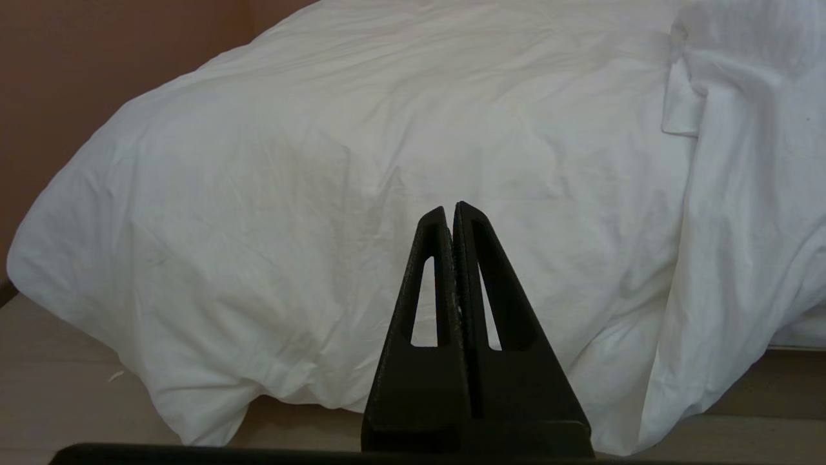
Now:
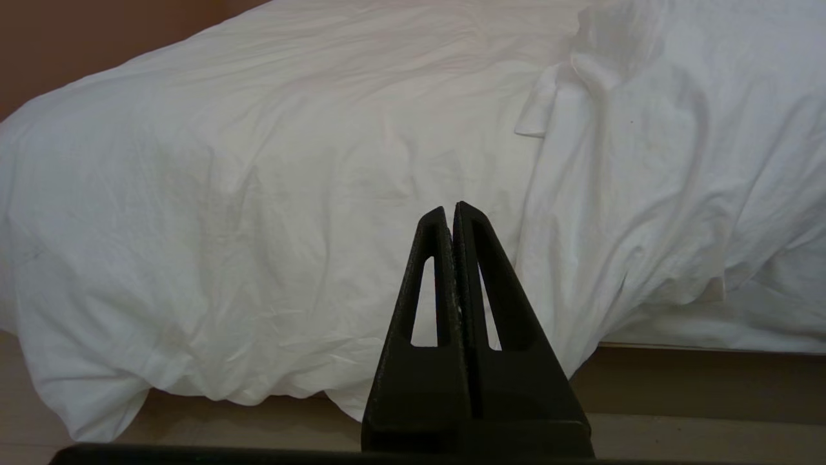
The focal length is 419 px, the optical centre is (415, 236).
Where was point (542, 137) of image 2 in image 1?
[694, 136]
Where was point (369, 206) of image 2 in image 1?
[520, 208]
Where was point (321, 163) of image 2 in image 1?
[466, 164]
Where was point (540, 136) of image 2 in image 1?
[691, 135]
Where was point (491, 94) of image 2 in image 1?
[622, 92]
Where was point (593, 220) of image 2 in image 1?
[769, 221]
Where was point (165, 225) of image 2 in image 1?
[298, 228]
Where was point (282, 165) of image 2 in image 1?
[426, 165]
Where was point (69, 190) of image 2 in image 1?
[194, 193]
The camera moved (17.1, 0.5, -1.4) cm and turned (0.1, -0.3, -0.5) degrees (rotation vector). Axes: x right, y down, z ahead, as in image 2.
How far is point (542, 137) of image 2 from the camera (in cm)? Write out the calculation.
Same point in image 1: (694, 136)
Lens distortion: small
Corrected for the turn = (694, 136) rotated by (-0.1, 0.3, 0.5) degrees = (698, 139)
Disparity in x = 698 - 542 = 156 px
Pixels from centre = 698 - 415 = 283 px
Depth = (focal length * move right - pixels from centre * move ahead) / disparity = (419 * 17.1 - 283 * (-1.4)) / 156 = (7164.9 - (-396.2)) / 156 = 7561.1 / 156 = 48.5 cm
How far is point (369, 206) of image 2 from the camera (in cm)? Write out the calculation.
Same point in image 1: (520, 208)
Lens distortion: small
Corrected for the turn = (520, 208) rotated by (-0.1, 0.3, 0.5) degrees = (523, 210)
Disparity in x = 523 - 369 = 154 px
Pixels from centre = 523 - 415 = 108 px
Depth = (focal length * move right - pixels from centre * move ahead) / disparity = (419 * 17.1 - 108 * (-1.4)) / 154 = (7164.9 - (-151.2)) / 154 = 7316.1 / 154 = 47.5 cm
